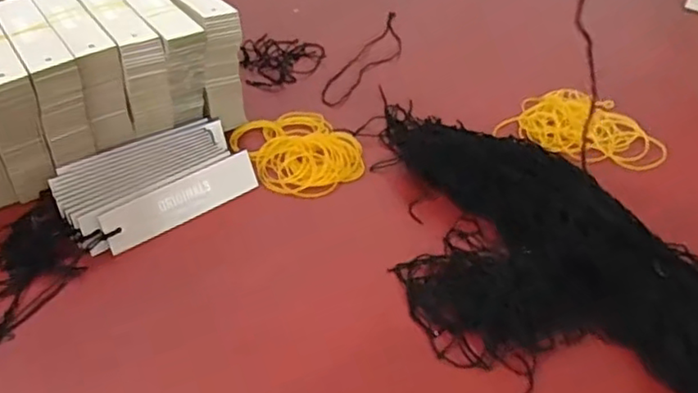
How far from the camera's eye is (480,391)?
1.246 feet

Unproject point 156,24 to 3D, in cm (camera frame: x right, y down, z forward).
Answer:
(-15.0, -13.4, 47.9)

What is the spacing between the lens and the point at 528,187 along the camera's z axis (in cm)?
45.5

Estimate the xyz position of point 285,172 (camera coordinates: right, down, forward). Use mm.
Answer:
(-53, -19, 513)

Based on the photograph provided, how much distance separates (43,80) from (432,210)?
0.304 meters

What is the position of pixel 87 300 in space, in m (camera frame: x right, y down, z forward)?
(-0.177, 0.071, 0.411)

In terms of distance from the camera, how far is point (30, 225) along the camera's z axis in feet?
1.435

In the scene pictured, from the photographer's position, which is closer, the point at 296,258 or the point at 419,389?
the point at 419,389

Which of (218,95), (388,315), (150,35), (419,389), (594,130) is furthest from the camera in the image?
(594,130)

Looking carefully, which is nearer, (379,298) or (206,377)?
(206,377)

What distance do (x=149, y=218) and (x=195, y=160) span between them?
0.060 meters

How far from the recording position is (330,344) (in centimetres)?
41.2

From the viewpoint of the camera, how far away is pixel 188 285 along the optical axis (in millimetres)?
438

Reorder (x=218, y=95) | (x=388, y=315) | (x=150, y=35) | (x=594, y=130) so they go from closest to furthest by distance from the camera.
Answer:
(x=388, y=315) → (x=150, y=35) → (x=218, y=95) → (x=594, y=130)

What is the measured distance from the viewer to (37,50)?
17.43 inches

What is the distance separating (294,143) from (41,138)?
0.198m

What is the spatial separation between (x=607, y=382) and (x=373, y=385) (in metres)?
0.142

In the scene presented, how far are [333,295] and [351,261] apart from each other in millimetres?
31

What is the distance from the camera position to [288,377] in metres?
0.394

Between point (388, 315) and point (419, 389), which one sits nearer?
point (419, 389)

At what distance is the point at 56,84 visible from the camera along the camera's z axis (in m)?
0.435

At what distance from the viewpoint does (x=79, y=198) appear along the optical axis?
44.3 cm

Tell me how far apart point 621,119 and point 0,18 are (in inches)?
21.33
